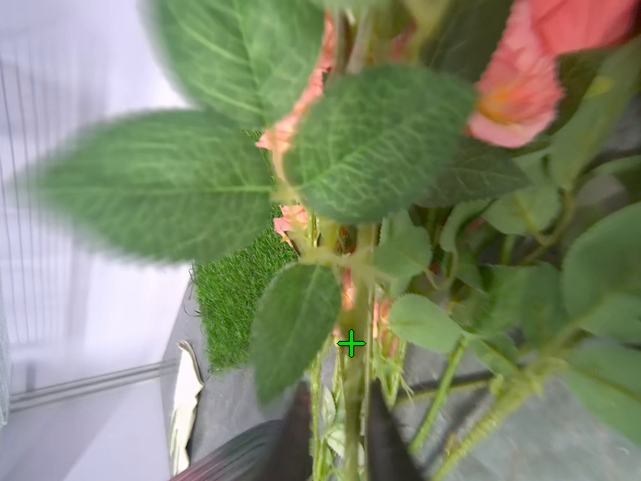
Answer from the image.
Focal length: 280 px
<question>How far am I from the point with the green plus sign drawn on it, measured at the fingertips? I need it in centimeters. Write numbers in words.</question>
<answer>two centimetres</answer>
